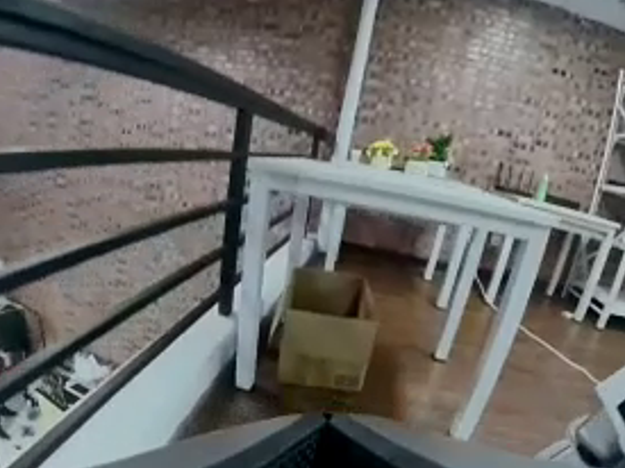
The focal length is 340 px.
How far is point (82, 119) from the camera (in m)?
2.771
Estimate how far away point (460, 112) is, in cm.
231.4
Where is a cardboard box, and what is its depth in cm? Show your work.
Position in the image: (328, 332)
Opposite edges: (282, 324), (375, 335)
Size in pixels = sqrt((375 - 282)^2 + (335 - 324)^2) = 94 px
Real size: about 29.0 cm
Depth = focal length * real size / size in pixels = 340 * 29.0 / 94 = 104.9 cm
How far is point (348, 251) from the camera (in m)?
2.708
